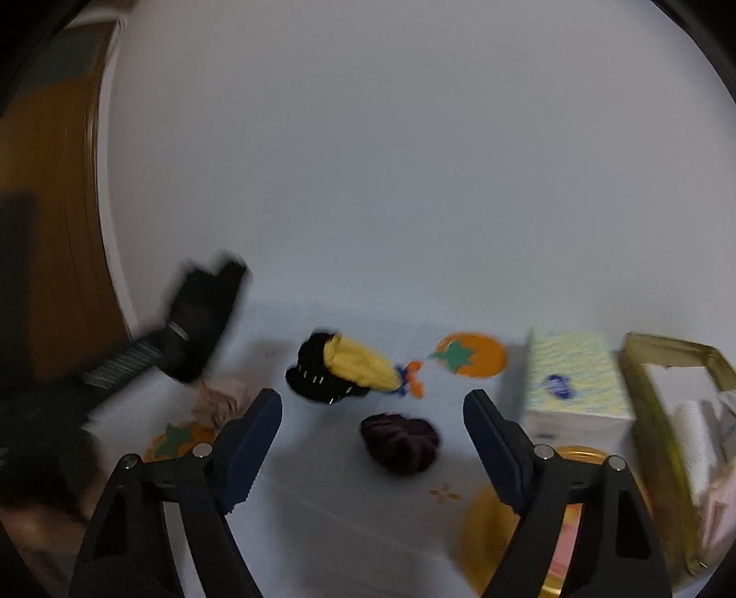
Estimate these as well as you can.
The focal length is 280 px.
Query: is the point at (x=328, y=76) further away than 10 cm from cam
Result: yep
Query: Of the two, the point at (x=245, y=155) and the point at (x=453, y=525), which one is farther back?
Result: the point at (x=245, y=155)
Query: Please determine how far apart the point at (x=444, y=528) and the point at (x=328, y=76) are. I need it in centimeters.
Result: 46.3 cm
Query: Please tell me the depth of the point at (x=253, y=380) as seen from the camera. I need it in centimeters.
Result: 30.7 cm
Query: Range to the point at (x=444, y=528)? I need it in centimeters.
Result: 14.7 cm
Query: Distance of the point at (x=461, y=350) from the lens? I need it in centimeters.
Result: 32.9 cm
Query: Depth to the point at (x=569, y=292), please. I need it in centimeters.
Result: 27.3 cm
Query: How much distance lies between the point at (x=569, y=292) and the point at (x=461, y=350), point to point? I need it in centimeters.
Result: 15.4 cm
